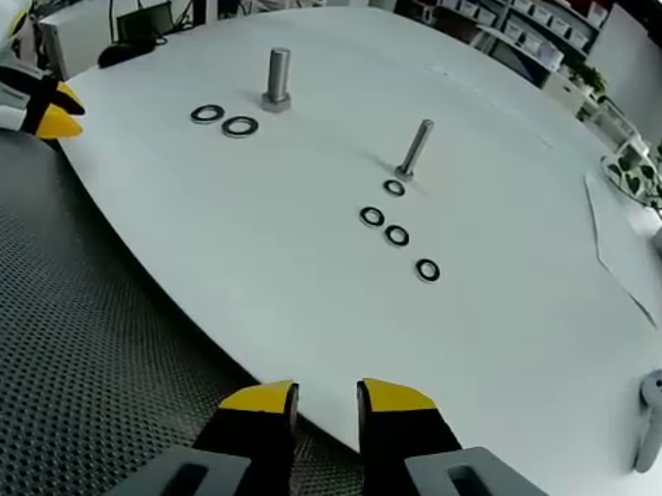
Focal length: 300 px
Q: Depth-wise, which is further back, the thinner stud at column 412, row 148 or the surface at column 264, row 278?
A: I think the thinner stud at column 412, row 148.
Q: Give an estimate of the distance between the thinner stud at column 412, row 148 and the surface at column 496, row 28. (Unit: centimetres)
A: approx 493.3 cm
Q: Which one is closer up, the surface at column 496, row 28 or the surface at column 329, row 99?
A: The surface at column 329, row 99, I think.
